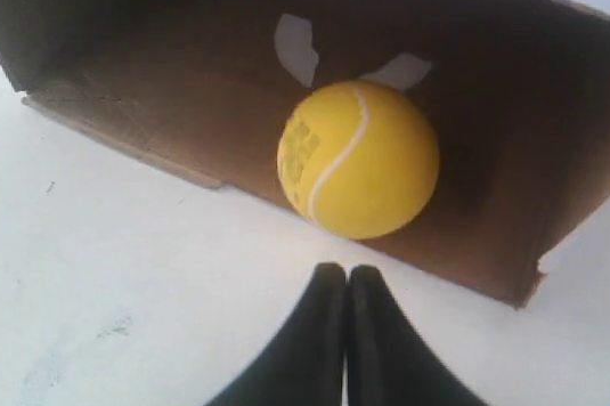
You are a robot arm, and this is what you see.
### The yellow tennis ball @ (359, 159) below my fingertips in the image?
no

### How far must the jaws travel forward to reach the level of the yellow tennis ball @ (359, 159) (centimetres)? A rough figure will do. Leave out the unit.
5

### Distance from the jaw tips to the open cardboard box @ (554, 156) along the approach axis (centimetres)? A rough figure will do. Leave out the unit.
11

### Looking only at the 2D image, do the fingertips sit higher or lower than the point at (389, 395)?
higher

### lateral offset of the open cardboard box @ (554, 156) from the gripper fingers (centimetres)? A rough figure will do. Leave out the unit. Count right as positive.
9

